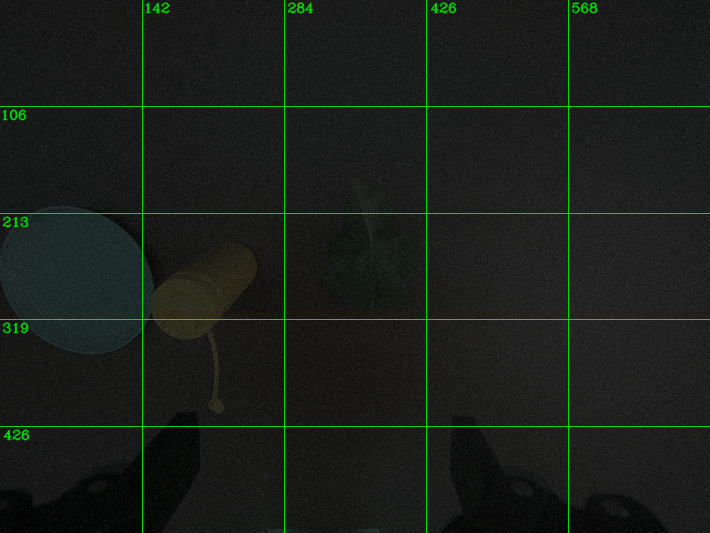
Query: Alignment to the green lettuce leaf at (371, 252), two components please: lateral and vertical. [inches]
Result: right by 1.2 in; up by 1.4 in
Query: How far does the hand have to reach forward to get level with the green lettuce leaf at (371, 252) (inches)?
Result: around 14.8 in
